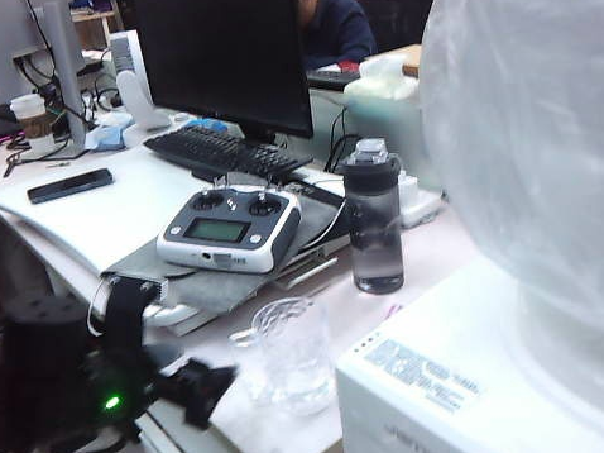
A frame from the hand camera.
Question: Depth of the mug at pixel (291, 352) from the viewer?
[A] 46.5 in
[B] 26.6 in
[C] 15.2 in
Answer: B

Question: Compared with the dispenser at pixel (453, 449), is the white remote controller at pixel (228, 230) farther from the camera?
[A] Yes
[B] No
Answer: A

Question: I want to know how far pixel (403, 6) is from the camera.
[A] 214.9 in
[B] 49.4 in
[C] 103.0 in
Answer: C

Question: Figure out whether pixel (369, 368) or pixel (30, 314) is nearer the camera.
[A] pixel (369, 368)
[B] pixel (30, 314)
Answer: A

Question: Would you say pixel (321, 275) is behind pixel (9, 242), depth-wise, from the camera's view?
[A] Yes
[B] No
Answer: B

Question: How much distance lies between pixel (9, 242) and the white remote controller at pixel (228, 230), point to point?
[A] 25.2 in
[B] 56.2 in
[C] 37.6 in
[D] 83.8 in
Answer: B

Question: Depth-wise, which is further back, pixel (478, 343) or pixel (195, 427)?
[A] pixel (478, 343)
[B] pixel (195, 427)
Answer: B

